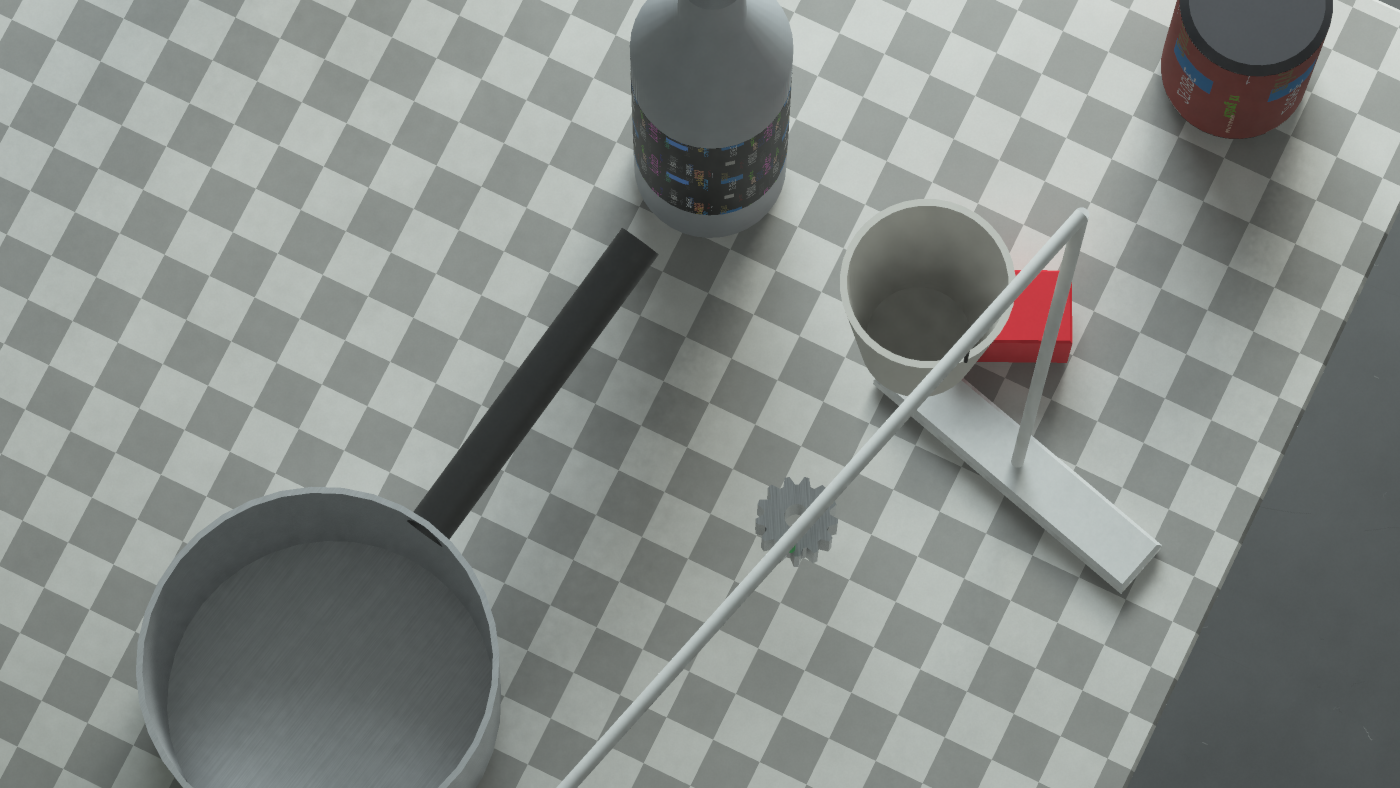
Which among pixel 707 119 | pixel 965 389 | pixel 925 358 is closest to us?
pixel 925 358

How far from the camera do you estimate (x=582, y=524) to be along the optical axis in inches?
98.77

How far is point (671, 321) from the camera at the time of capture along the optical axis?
8.315 ft

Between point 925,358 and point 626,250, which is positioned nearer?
point 925,358

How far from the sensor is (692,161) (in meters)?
2.423

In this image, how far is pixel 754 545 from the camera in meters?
2.506

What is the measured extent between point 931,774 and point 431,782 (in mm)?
242

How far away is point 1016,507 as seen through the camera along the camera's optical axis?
2511 millimetres

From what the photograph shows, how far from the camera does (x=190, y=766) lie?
2.474m

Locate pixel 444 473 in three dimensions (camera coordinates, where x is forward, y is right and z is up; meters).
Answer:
(2.418, -0.121, -0.038)

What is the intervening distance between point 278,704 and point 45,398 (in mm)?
194

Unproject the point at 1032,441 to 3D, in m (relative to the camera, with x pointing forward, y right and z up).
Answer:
(2.507, 0.163, -0.023)

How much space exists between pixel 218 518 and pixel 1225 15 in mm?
538

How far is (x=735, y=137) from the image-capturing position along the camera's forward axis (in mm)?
2389

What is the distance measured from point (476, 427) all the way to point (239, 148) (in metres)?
0.231

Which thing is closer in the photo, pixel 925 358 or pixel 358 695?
pixel 925 358

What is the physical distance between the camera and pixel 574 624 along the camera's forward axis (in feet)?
8.190
